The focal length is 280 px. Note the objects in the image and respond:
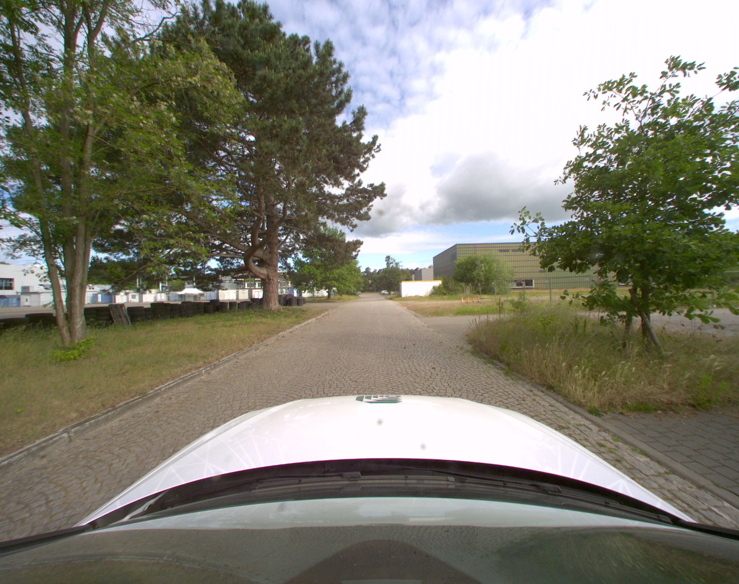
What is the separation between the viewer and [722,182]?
14.0 ft

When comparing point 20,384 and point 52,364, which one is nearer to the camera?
point 20,384

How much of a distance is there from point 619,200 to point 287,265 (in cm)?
2098

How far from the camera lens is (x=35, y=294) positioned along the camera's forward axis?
74.9 meters

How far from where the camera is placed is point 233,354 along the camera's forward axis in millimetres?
6945

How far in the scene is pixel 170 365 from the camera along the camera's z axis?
5.38 meters

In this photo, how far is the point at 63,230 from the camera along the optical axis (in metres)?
5.78

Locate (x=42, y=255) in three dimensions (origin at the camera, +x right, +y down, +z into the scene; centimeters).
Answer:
(-711, -73, 592)

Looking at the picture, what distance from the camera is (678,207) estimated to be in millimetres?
4843

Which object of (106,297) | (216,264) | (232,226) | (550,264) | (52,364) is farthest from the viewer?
(106,297)

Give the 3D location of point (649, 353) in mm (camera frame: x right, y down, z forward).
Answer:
(5051, 1151, 5092)

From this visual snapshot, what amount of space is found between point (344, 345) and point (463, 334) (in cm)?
414

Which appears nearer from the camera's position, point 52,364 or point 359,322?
point 52,364

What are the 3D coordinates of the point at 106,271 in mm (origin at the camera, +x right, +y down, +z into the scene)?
(-6871, -475, 7080)

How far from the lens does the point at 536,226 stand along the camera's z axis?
5722 mm

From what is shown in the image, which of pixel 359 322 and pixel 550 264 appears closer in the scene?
pixel 550 264

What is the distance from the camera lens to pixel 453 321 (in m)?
12.6

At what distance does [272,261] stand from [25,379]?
43.6ft

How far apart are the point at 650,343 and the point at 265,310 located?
55.5 ft

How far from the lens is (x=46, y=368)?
15.5ft

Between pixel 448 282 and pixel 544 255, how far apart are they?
38.0 meters

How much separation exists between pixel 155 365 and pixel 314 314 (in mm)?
11988

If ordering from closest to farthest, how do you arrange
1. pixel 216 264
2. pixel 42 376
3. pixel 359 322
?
1. pixel 42 376
2. pixel 359 322
3. pixel 216 264
